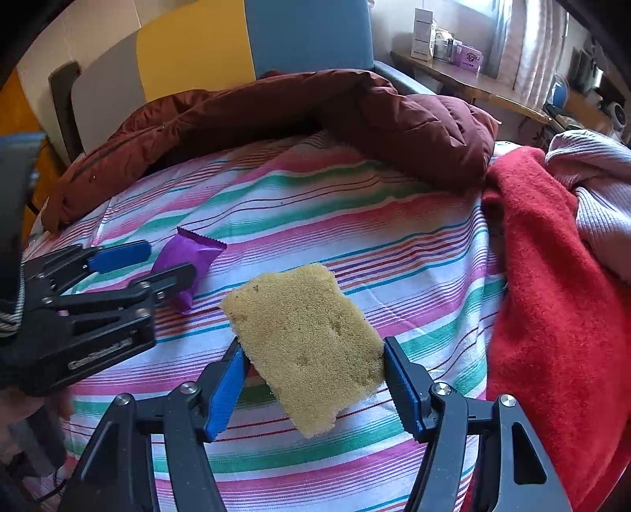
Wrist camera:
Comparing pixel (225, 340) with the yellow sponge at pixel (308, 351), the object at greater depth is pixel (225, 340).
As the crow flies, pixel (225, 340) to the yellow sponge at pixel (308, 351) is 79 mm.
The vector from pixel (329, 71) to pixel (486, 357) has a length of 281 mm.
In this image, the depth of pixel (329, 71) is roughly 176 mm.
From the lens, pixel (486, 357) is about 126 mm away.
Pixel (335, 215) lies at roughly 206 mm from the camera.
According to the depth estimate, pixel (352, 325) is 112 mm from the camera.
